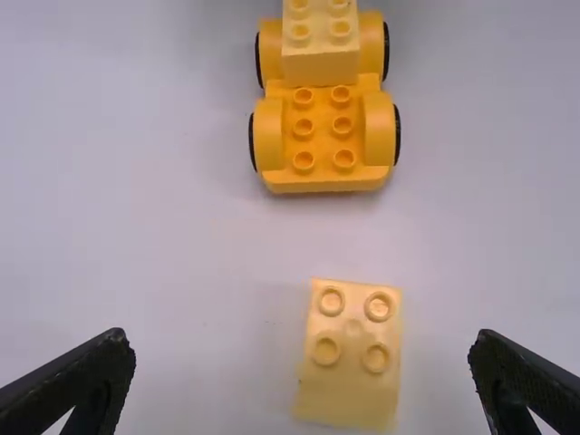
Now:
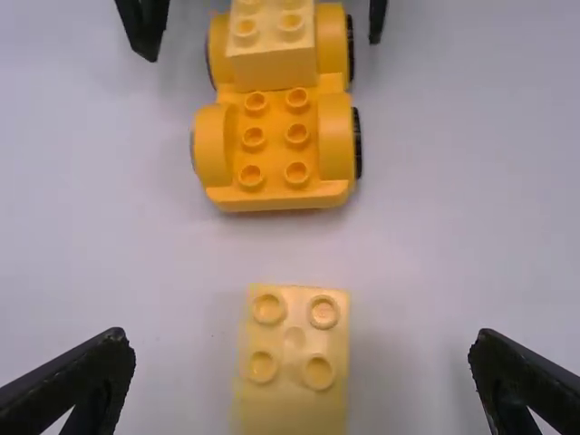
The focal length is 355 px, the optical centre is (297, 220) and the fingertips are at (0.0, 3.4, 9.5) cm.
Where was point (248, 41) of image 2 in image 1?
[302, 43]
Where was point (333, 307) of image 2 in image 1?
[388, 303]
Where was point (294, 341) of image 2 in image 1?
[354, 331]
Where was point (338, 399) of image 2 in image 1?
[393, 381]
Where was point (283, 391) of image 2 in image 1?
[345, 373]
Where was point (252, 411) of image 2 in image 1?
[317, 390]
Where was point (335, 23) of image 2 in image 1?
[373, 29]
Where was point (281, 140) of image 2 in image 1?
[328, 130]
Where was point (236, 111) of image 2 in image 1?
[286, 103]
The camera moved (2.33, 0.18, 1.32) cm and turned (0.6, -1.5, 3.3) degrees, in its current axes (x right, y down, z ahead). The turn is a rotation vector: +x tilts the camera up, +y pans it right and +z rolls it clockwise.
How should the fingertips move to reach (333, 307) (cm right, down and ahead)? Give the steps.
Match in image 1: (388, 303)
Lens distortion: small
With the camera's turn undone = (388, 303) rotated by (-0.6, 1.5, -3.3) degrees = (403, 302)
Parallax in x = 403 - 333 = 70 px
Pixels from centre = 403 - 297 = 106 px
Depth = (focal length × move right - pixels from centre × move ahead) / parallax = (355 × 2.33 - 106 × 1.32) / 70 = (827.15 - 139.92) / 70 = 687.23 / 70 = 9.8 cm
Right of the camera = (x - centre x) × depth / focal length = (333 - 297) × 9.8 / 355 = 1.0 cm
Down from the camera = (y - centre y) × depth / focal length = (307 - 220) × 9.8 / 355 = 2.4 cm
Offset = (right, down, depth) - fingertips = (1.0, 2.4, 9.8) - (0.0, 3.4, 9.5) = (1.0, -1.0, 0.3) cm
If I closed now, would that point be between the fingertips? maybe
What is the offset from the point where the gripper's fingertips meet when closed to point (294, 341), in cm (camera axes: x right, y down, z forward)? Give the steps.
Match in image 1: (354, 331)
Lens distortion: small
With the camera's turn undone = (354, 331) rotated by (-0.6, 1.5, -3.3) degrees = (370, 332)
Parallax in x = 370 - 294 = 76 px
Pixels from centre = 370 - 297 = 73 px
Depth = (focal length × move right - pixels from centre × move ahead) / parallax = (355 × 2.33 - 73 × 1.32) / 76 = (827.15 - 96.36) / 76 = 730.79 / 76 = 9.6 cm
Right of the camera = (x - centre x) × depth / focal length = (294 - 297) × 9.6 / 355 = -0.1 cm
Down from the camera = (y - centre y) × depth / focal length = (341 - 220) × 9.6 / 355 = 3.3 cm
Offset = (right, down, depth) - fingertips = (-0.1, 3.3, 9.6) - (0.0, 3.4, 9.5) = (-0.1, -0.1, 0.1) cm
If I closed now, would that point be between the fingertips? yes
